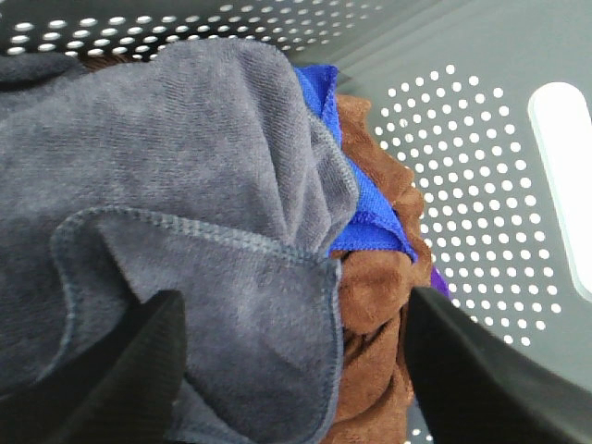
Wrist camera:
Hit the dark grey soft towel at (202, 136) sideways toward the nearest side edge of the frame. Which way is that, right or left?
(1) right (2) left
2
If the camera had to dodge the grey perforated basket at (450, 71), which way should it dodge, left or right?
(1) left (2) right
1
